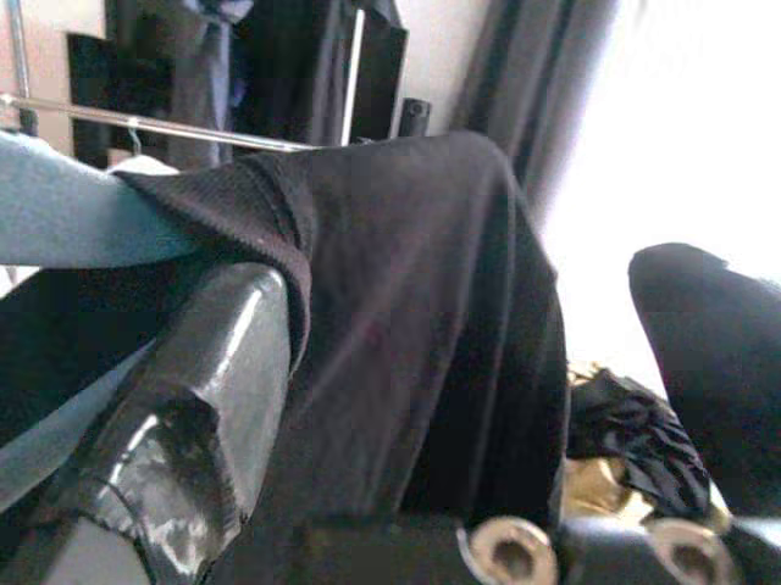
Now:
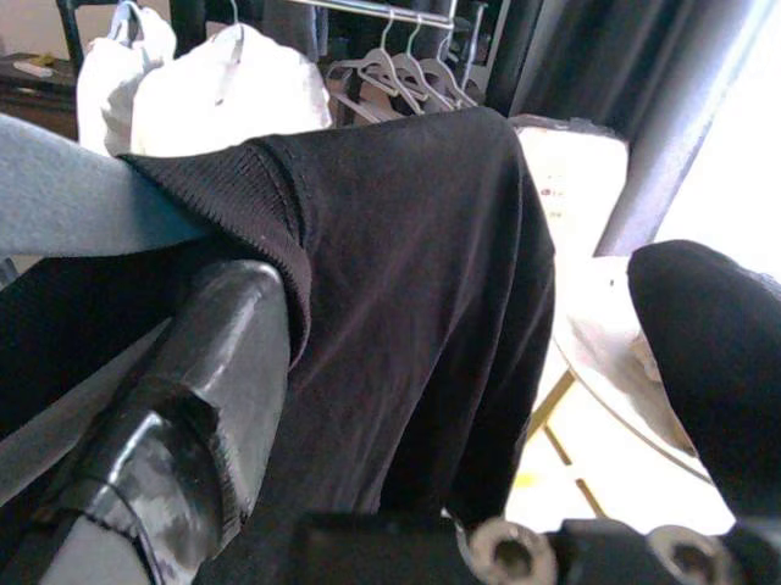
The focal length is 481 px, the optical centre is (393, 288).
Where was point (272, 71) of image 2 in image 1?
hidden
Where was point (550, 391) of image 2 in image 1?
hidden
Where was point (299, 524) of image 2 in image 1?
on the gripper
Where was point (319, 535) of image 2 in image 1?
on the gripper
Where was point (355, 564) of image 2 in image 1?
on the gripper
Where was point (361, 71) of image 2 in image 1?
hidden
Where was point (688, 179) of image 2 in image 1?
hidden
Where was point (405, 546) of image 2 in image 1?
on the gripper
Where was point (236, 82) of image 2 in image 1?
hidden
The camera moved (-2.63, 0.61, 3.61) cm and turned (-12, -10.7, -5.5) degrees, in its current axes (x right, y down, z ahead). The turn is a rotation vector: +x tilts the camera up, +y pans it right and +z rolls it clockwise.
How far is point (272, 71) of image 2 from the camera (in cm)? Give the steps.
Match in image 1: hidden, so can't triangulate
Estimated depth ~ 85.8 cm
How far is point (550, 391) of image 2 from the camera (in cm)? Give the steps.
Match in image 1: hidden, so can't triangulate
Estimated depth ~ 81.1 cm
